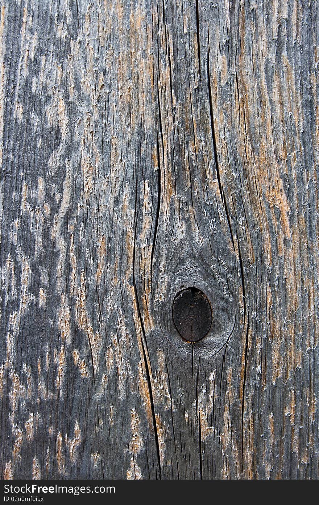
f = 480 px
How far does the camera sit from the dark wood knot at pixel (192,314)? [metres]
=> 0.246 metres
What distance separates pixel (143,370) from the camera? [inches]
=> 9.7 inches
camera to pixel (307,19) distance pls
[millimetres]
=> 239 millimetres
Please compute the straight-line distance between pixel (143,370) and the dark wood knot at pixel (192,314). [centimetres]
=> 3.8 centimetres
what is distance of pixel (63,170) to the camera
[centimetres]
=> 24.7 centimetres
